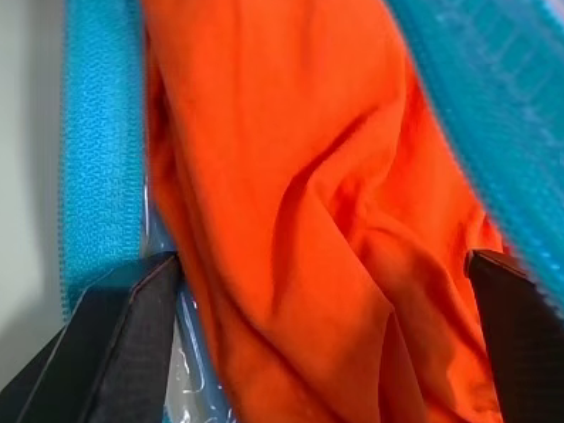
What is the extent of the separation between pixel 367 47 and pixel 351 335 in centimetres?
6.1

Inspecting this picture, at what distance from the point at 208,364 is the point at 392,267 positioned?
40mm

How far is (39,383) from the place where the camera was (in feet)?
0.206

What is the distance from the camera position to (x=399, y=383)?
98 mm

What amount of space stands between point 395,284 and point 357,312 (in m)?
0.014

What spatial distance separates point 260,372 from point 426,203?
2.12 inches

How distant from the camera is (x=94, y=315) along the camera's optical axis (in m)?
0.072

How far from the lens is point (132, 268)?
0.287 feet

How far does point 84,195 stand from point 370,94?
0.061m

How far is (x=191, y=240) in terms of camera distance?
0.097 meters

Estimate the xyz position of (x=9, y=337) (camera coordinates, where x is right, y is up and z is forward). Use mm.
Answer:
(-44, -20, 89)

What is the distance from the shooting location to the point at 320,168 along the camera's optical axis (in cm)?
10.7

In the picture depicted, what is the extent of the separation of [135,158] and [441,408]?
7.0 cm

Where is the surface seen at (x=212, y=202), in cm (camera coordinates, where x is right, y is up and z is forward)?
(-1.2, 0.2, 9.5)

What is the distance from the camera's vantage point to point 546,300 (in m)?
0.073

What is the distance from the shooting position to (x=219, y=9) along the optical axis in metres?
0.103

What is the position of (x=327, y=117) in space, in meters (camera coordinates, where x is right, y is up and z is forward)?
(0.009, 0.019, 0.111)

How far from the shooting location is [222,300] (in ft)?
0.308
